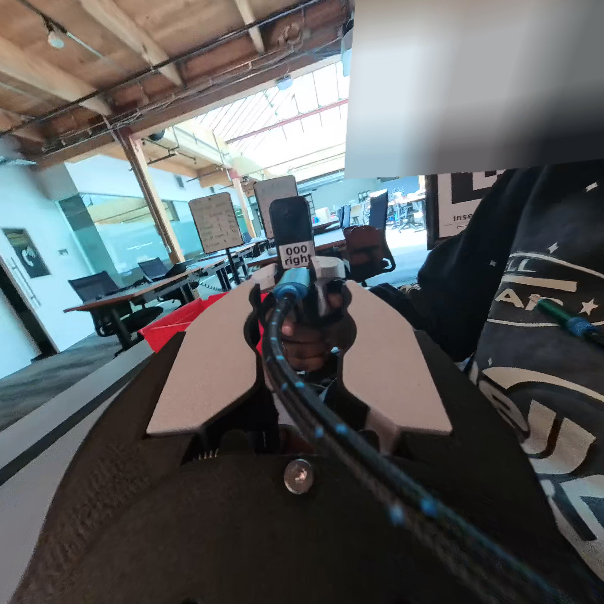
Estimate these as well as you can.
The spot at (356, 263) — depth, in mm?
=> 2113 millimetres from the camera.
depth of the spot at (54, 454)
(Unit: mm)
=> About 373 millimetres.
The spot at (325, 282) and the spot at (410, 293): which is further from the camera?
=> It's the spot at (410, 293).
